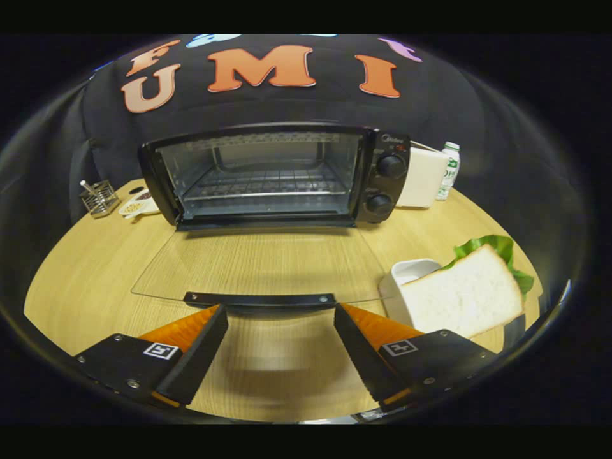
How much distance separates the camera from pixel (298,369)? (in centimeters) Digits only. 16.7
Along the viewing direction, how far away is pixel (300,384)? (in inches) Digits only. 6.0
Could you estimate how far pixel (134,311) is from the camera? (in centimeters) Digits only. 19.6
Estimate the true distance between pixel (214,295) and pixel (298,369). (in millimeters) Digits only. 135
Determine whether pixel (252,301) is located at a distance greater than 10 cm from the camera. Yes
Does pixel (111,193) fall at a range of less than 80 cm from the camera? Yes
